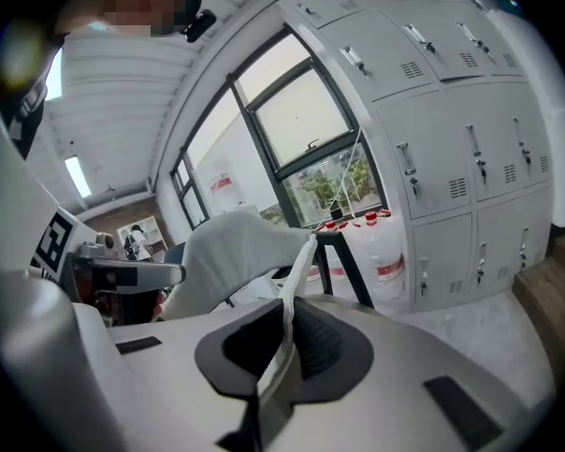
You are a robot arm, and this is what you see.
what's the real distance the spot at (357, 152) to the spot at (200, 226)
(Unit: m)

1.33

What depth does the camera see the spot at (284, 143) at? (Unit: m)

1.38

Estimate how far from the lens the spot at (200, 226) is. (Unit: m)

0.51

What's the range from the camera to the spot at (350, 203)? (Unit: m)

1.29

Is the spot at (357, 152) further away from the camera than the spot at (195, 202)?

Nope

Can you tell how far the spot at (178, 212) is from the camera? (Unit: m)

2.99

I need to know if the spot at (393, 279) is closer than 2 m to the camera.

Yep

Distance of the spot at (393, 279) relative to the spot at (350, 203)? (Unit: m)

0.82

